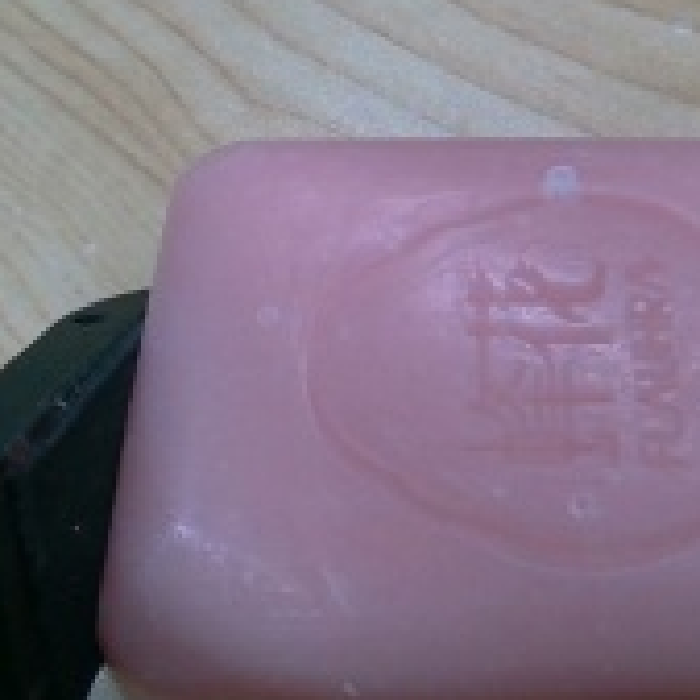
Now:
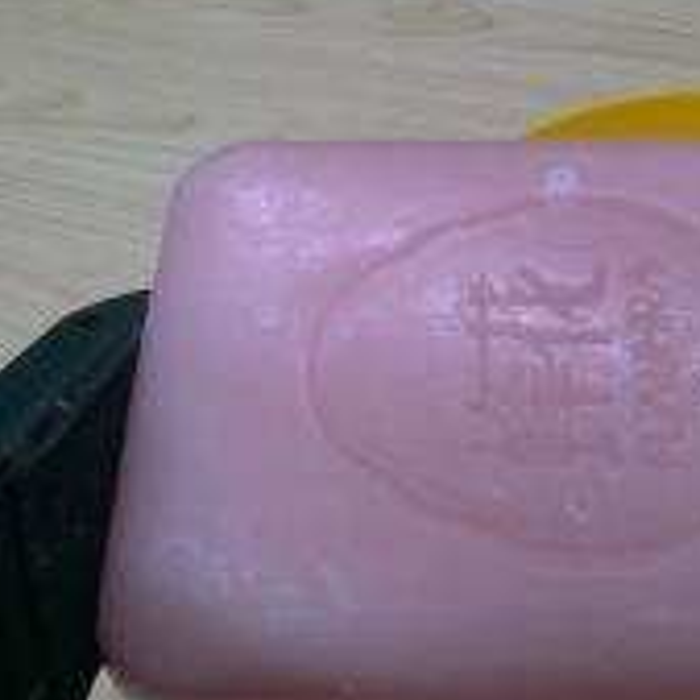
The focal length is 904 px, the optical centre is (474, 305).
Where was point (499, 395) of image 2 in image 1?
moved
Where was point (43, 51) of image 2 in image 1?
out of view
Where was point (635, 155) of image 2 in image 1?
moved
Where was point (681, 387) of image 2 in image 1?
moved
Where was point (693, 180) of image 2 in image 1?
moved
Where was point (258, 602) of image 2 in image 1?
moved
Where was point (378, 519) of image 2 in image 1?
moved
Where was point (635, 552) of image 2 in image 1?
moved
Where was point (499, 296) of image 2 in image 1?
moved
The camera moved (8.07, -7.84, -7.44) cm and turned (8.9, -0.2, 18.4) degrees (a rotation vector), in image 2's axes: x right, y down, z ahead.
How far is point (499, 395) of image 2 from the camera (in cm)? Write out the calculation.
Match in image 1: it moved, so can't triangulate
Depth ≈ 7.2 cm
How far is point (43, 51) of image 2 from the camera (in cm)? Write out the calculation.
Match in image 1: out of view, so can't triangulate
Depth ≈ 31.7 cm
